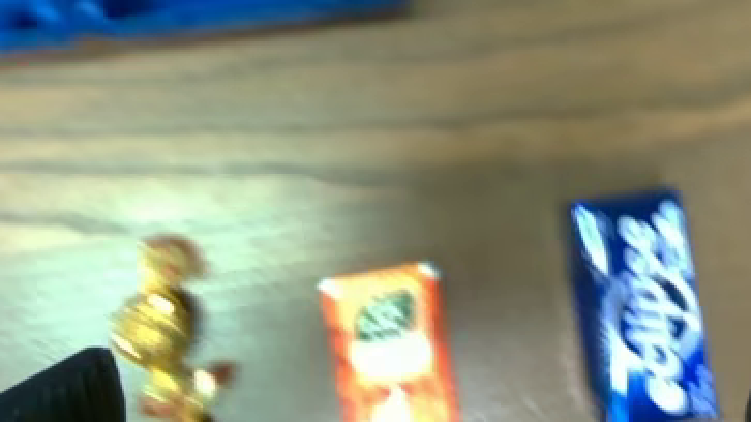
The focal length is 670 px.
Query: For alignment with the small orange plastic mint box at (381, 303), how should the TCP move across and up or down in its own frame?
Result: 2.0 cm left and 6.9 cm down
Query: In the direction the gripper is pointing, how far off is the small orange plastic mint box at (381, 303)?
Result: 10.4 cm
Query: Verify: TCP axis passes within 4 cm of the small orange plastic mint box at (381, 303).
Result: no
